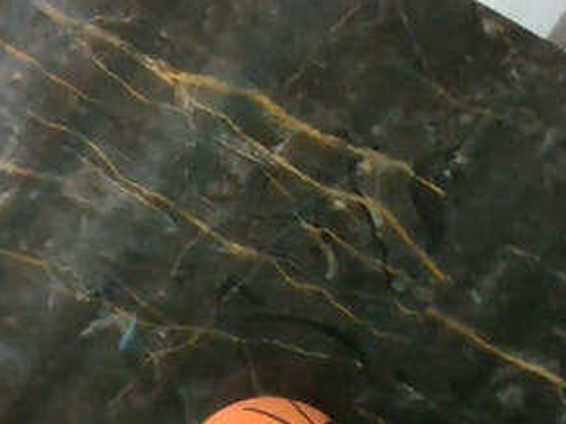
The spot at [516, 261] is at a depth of 11.6 inches.
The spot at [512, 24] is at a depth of 11.6 inches.
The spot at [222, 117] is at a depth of 11.7 inches.
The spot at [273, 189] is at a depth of 11.7 inches.
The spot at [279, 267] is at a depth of 11.6 inches.
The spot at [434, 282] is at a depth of 11.6 inches.
